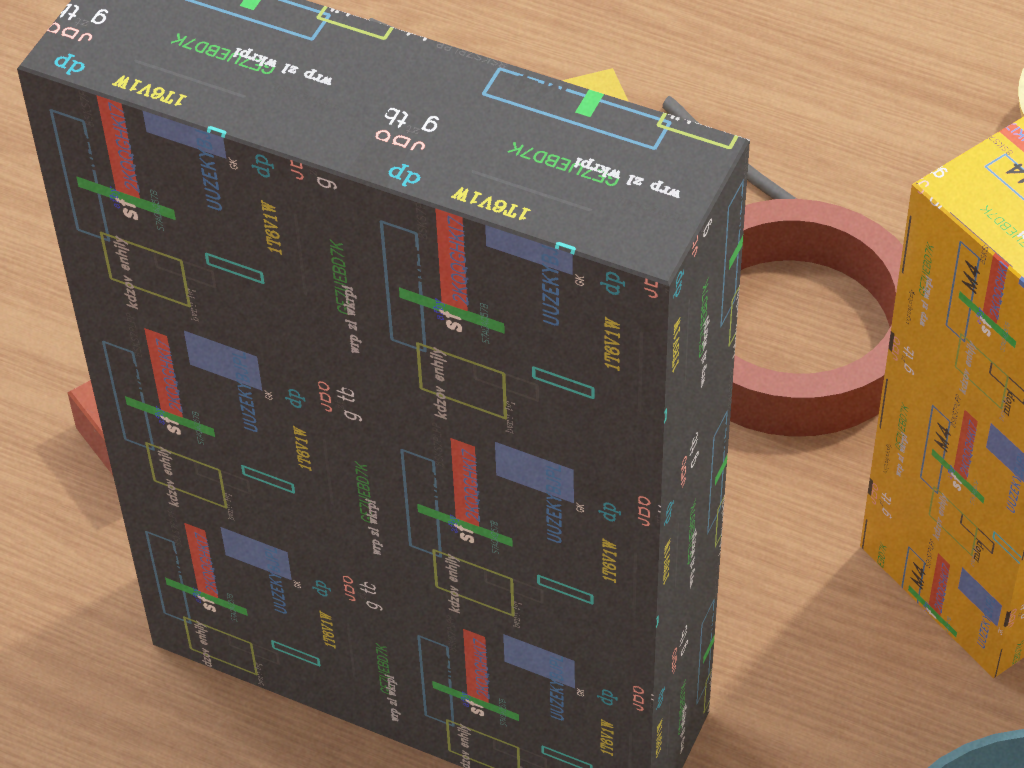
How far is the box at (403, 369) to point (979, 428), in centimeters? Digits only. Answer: 21.1
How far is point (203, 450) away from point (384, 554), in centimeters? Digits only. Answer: 6.5
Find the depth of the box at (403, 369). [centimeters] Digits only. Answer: 75.4
